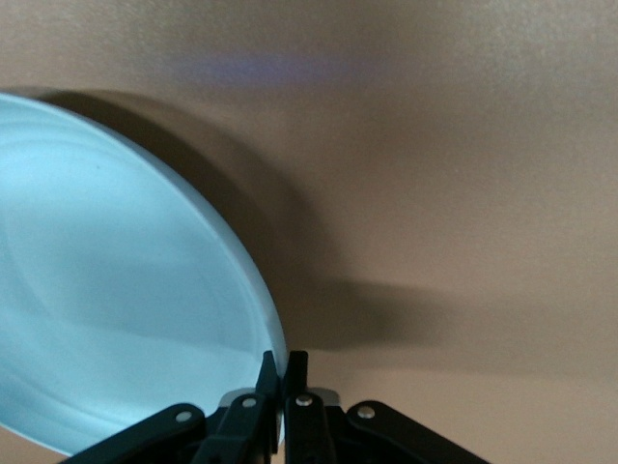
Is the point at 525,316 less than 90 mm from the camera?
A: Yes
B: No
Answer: B
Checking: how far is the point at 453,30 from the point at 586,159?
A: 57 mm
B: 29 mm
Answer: A
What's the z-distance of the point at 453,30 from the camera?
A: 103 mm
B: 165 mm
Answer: A
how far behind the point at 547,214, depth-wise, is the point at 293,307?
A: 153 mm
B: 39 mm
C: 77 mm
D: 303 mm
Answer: B
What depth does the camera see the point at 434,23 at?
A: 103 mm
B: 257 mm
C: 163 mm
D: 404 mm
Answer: A
